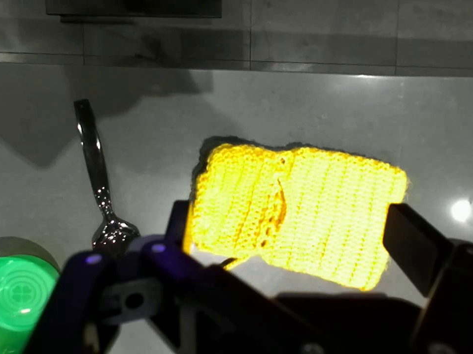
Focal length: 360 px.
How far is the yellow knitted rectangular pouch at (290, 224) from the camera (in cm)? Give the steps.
Real size ≈ 15.5 cm
Edges: (281, 267), (309, 147)
Size in the image = sqrt((309 - 281)^2 + (267 - 147)^2) = 123 px
Distance = focal length * real size / size in the image = 360 * 15.5 / 123 = 45.4 cm
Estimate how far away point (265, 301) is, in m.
0.09
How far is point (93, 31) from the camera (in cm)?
125.6
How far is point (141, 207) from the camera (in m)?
0.45
